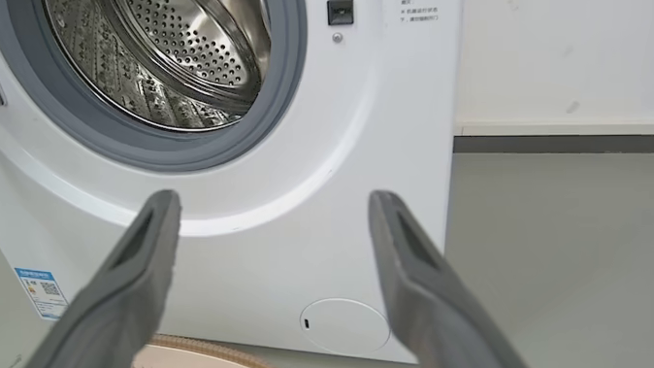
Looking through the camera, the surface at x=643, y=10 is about 36.6 inches away.
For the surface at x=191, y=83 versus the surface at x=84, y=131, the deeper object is the surface at x=191, y=83.
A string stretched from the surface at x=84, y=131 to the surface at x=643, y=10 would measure 38.7 inches.
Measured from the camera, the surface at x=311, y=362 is 27.0 inches away.
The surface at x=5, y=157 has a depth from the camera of 21.3 inches.
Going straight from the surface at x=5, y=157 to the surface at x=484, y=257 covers 29.3 inches.
